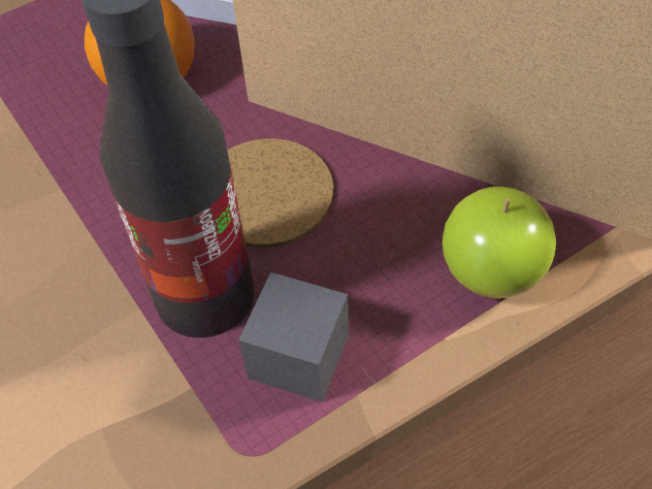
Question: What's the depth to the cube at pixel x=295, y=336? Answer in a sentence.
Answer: In this image, the depth of the cube at pixel x=295, y=336 is roughly 480 millimetres.

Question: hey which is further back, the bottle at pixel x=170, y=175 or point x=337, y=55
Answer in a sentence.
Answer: Of the bottle at pixel x=170, y=175 and point x=337, y=55, the one farther from the camera is point x=337, y=55.

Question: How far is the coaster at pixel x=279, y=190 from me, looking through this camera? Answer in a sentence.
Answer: The coaster at pixel x=279, y=190 sits 589 millimetres from the camera.

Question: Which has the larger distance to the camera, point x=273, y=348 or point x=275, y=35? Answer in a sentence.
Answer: Between point x=273, y=348 and point x=275, y=35, the object deeper in the scene is point x=275, y=35.

